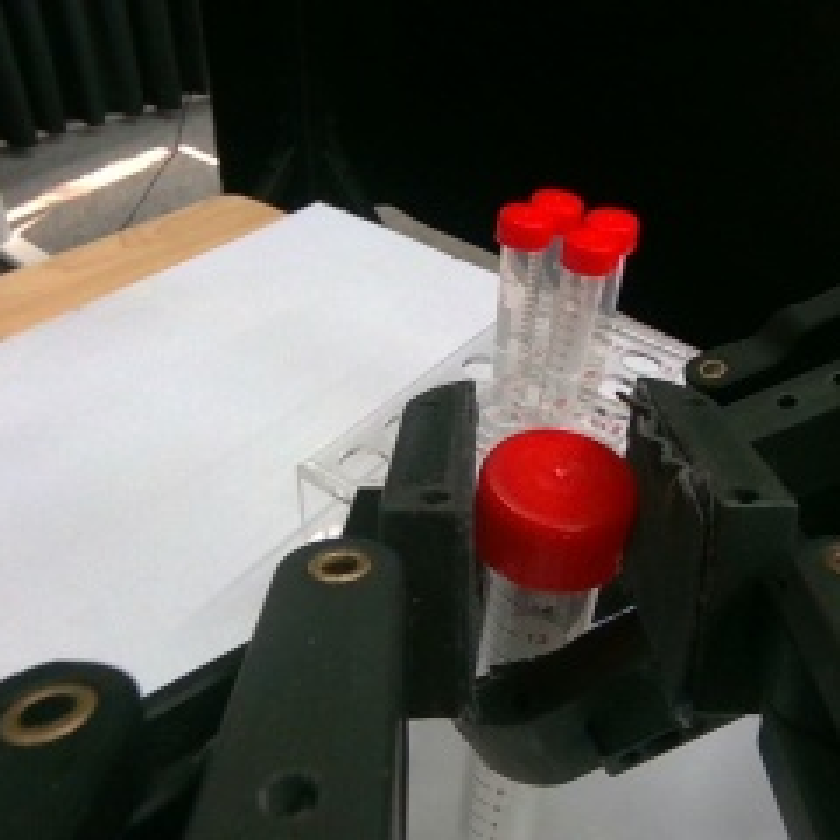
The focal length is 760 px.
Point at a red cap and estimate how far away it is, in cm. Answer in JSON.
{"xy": [558, 488], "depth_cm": 9.0}
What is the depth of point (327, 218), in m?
0.55
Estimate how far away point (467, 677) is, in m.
0.08
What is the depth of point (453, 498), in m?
0.07
